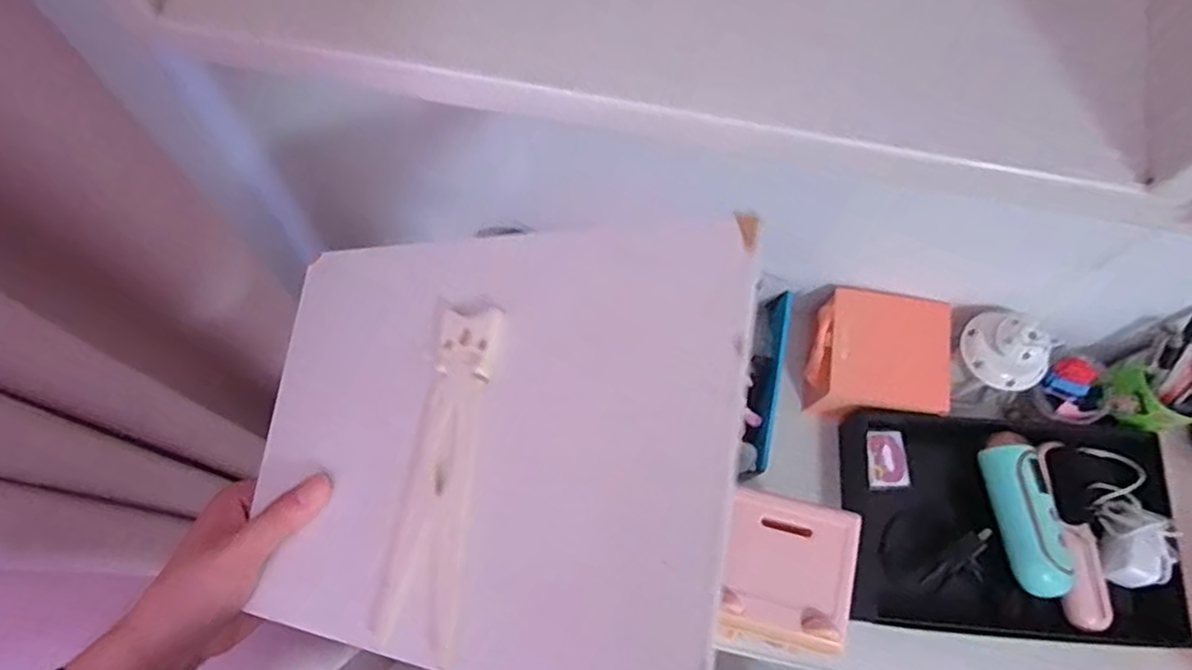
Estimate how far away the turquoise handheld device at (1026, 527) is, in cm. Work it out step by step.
Endpoints: (1002, 436), (1053, 600)
Actual size ≈ 17.4 cm
Size in pixels = √((1053 − 1002)² + (600 − 436)²) = 172 px
Focal length ≈ 630 px
Depth = focal length × actual size / size in pixels = 630 × 17.4 / 172 = 63.7 cm
